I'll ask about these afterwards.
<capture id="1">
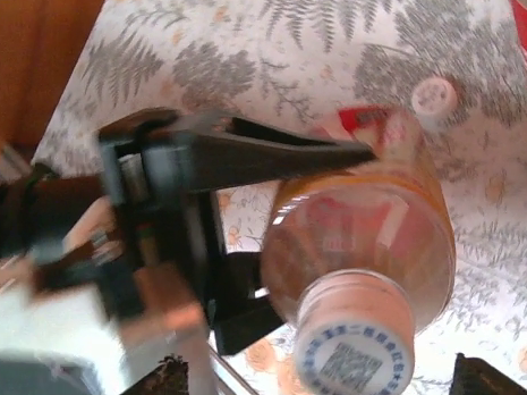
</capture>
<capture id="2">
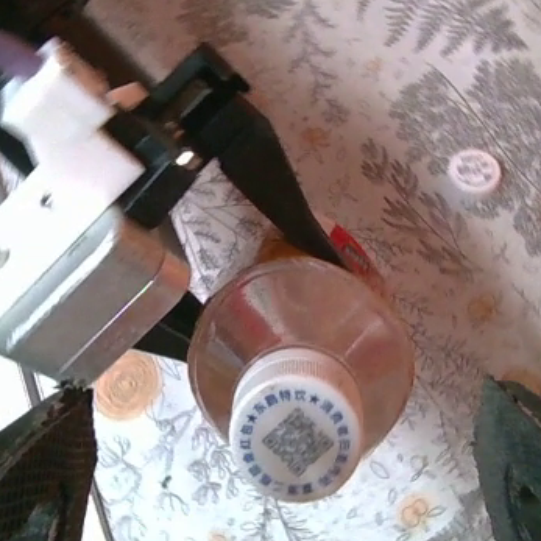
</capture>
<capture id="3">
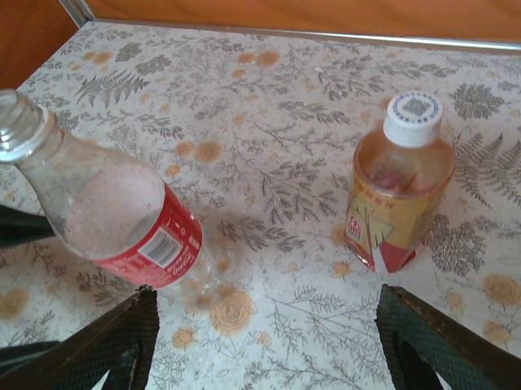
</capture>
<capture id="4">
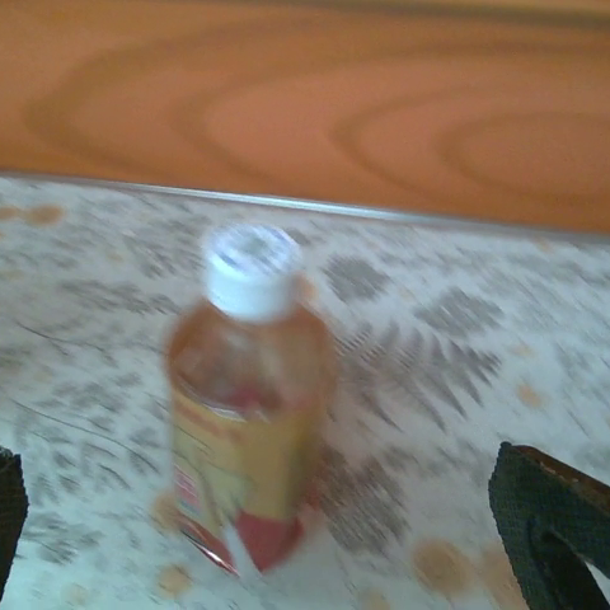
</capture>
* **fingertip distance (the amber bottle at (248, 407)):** 0.070m
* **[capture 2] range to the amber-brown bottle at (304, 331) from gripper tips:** 0.070m
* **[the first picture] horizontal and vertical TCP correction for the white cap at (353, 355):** right: 0.008m; up: 0.000m
